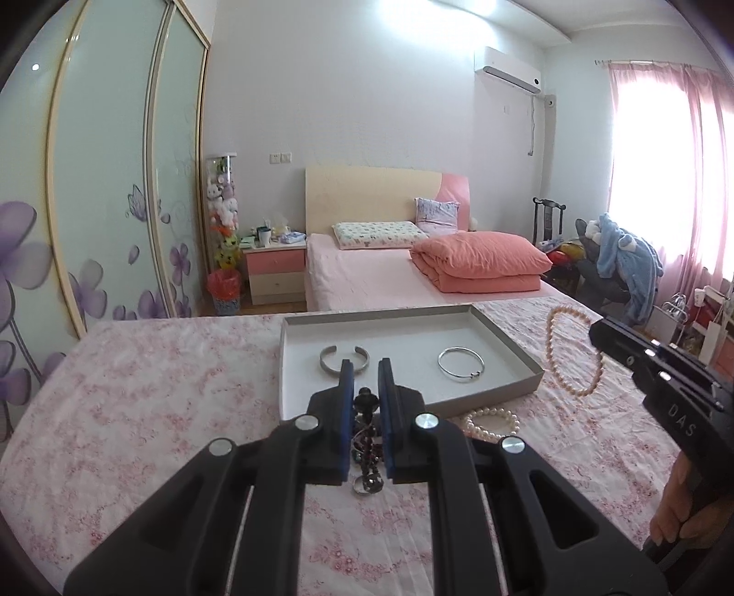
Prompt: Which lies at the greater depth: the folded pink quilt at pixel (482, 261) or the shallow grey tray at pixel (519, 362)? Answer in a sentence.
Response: For the folded pink quilt at pixel (482, 261) versus the shallow grey tray at pixel (519, 362), the deeper object is the folded pink quilt.

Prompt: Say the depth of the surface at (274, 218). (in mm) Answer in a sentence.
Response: The surface at (274, 218) has a depth from the camera of 2174 mm.

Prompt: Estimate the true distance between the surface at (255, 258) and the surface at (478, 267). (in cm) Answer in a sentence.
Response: distance from the surface at (255, 258) to the surface at (478, 267) is roughly 150.0 cm

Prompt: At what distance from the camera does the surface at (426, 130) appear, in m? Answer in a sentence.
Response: In this image, the depth of the surface at (426, 130) is roughly 2.148 m.

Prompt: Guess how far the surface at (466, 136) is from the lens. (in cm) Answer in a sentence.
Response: In this image, the depth of the surface at (466, 136) is roughly 223.8 cm.

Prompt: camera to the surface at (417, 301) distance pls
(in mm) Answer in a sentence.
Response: From the lens, the surface at (417, 301) is about 1265 mm away.

